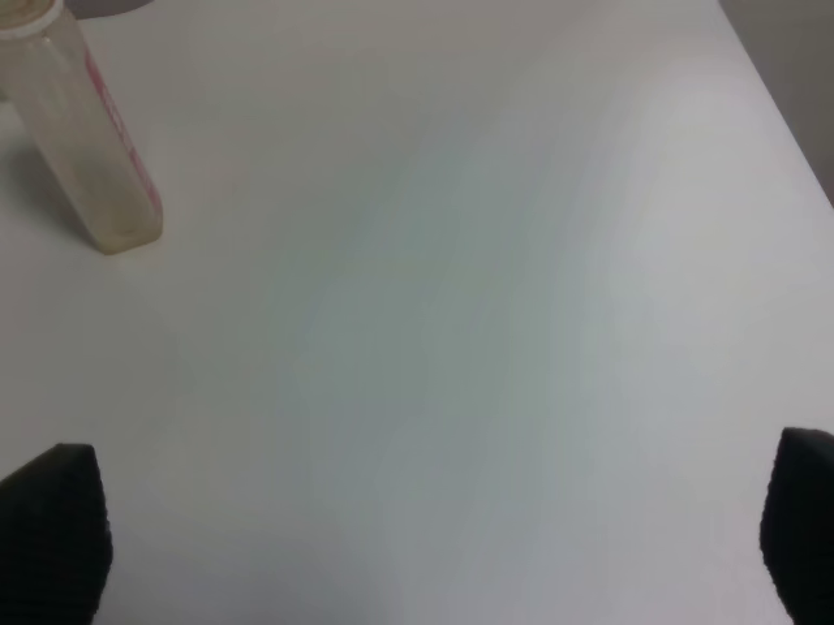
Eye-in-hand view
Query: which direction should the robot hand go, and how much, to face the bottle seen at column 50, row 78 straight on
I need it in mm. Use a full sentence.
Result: For the TCP to aim directly at the bottle seen at column 50, row 78, the required in-plane correction is 164 mm left and 38 mm up.
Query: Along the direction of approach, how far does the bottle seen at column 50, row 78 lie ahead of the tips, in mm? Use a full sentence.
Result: The axial distance from the jaws to the bottle seen at column 50, row 78 is 264 mm.
